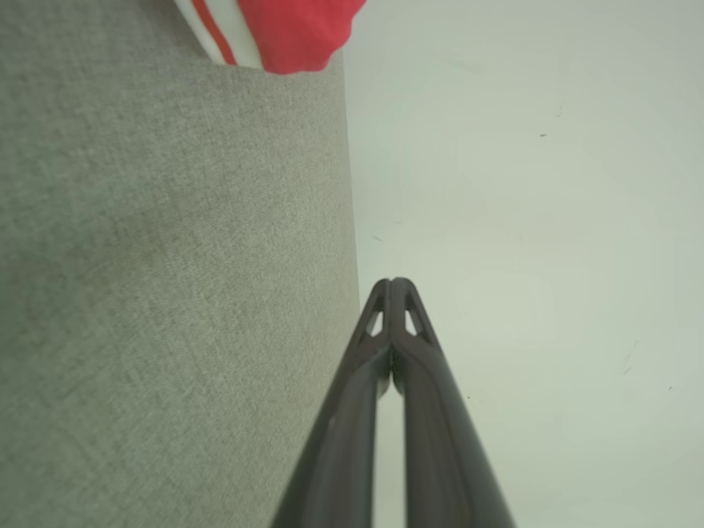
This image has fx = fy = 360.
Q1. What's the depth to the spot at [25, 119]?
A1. About 9.0 centimeters.

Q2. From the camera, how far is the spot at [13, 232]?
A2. Around 9.1 centimeters.

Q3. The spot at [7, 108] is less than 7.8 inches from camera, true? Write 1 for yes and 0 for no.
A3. 1

